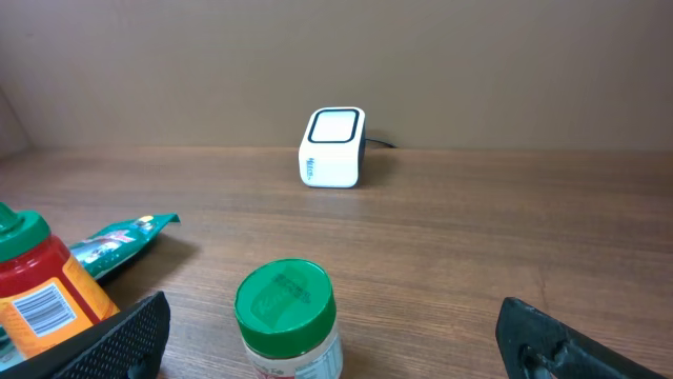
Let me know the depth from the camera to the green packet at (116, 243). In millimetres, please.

368

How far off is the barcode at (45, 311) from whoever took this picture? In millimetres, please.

229

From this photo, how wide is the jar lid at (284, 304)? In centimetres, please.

5.9

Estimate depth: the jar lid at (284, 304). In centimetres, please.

21.5

